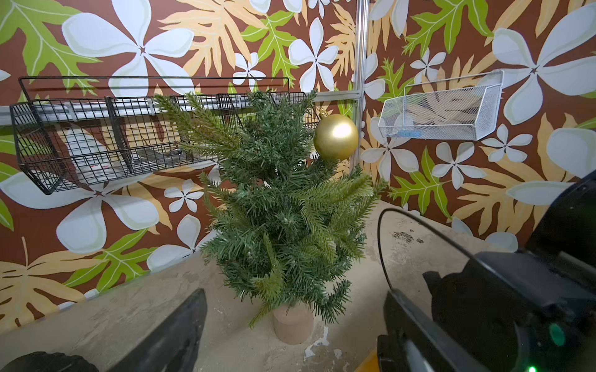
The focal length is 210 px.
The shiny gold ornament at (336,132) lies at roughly 25.3 cm from the camera.
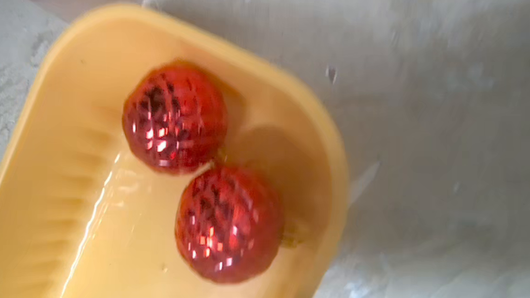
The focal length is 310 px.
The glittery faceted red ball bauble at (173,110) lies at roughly 15.0 cm from the camera.
